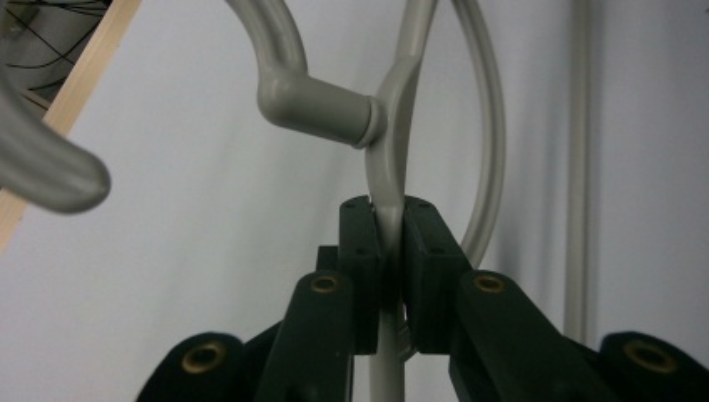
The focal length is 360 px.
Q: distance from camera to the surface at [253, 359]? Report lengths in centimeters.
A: 6.3
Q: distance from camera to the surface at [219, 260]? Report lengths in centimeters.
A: 24.4
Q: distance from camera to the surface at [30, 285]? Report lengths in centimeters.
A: 28.5
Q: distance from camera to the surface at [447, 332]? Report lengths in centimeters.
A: 7.9
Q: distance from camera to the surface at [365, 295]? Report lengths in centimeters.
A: 7.9
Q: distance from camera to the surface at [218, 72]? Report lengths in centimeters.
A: 31.5
